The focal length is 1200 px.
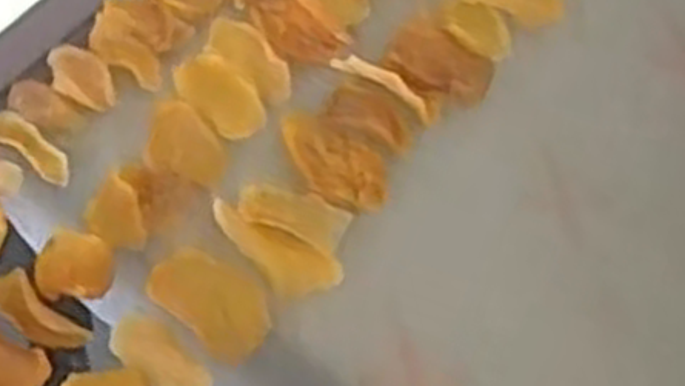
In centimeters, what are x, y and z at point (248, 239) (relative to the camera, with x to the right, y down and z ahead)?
(-2.9, 1.4, 37.4)

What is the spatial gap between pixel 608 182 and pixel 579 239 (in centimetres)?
2.6

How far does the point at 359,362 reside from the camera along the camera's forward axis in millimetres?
372

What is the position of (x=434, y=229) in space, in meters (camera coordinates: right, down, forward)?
(0.030, 0.012, 0.399)

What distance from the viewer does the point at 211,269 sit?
0.370 metres

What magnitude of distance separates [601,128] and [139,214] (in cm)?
16.6

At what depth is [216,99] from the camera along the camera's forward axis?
391 mm

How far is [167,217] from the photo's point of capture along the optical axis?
37.3 centimetres

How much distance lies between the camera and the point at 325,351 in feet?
1.224

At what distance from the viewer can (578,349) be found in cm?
38.3

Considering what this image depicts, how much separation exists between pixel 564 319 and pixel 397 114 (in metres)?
0.084

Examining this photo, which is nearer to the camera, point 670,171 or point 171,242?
point 171,242

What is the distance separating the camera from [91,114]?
0.384 m

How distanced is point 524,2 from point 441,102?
0.171ft

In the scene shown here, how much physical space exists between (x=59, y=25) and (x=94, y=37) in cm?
1.4

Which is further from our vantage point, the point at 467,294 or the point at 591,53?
the point at 591,53

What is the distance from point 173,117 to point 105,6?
47mm

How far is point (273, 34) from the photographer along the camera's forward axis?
1.319ft

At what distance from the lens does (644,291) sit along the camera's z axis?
39.7 centimetres

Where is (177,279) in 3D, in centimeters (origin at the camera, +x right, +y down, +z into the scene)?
(-5.1, 2.6, 36.8)
